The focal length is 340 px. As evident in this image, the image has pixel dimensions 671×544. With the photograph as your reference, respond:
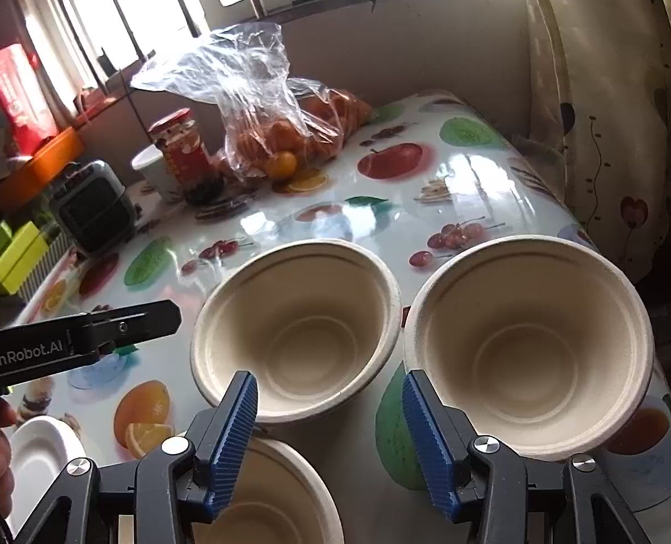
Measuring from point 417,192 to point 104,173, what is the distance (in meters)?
0.438

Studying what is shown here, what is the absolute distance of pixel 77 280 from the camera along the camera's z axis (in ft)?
1.426

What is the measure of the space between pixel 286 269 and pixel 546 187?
0.263 metres

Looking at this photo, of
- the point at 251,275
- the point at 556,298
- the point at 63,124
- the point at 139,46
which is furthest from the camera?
the point at 63,124

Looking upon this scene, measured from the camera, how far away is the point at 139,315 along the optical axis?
146 millimetres

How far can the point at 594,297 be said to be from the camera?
0.152m

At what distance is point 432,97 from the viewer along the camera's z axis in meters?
0.500

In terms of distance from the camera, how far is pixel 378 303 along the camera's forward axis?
7.90 inches

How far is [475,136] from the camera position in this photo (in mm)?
373

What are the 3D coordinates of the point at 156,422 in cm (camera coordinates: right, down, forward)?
(-13.9, 11.5, 22.2)

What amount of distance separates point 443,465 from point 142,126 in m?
0.842

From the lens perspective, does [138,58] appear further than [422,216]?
Yes

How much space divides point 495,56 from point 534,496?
26.79 inches

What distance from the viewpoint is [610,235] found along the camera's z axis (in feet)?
1.139

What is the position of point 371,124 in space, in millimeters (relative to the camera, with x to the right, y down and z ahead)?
(58, -232, 504)

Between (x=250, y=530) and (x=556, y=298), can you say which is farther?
(x=556, y=298)

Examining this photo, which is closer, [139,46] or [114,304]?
[114,304]

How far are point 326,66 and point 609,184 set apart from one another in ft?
1.642

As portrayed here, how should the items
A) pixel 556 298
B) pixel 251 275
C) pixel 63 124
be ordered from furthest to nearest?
1. pixel 63 124
2. pixel 251 275
3. pixel 556 298

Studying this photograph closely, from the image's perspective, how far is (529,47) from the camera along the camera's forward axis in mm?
466

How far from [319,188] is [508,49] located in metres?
0.475

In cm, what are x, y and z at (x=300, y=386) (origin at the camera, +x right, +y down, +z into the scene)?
(-2.2, 7.4, 21.3)

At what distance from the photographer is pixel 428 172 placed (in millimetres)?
353
